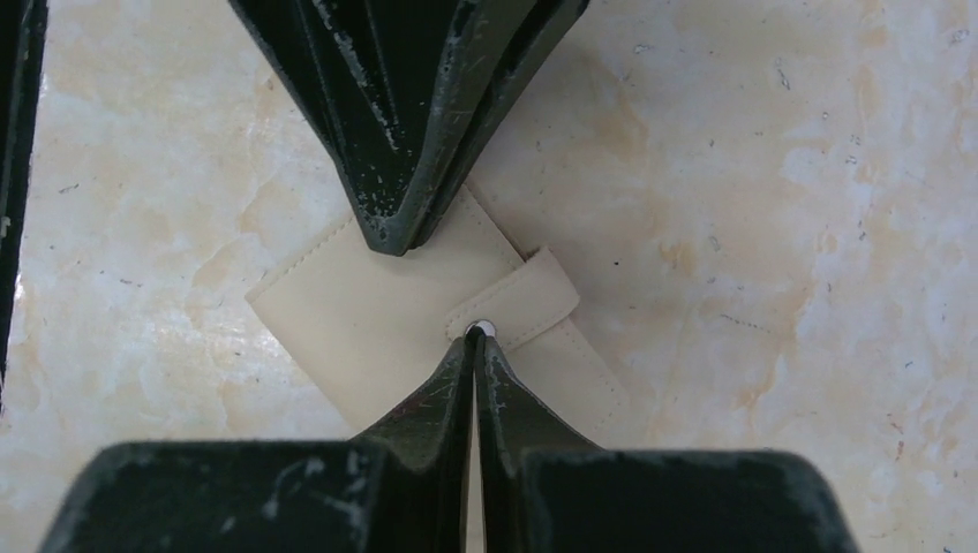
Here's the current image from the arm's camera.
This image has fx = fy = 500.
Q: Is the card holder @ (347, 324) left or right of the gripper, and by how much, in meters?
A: Left: 0.039 meters
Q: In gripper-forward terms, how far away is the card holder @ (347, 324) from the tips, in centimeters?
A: 0.6 centimeters
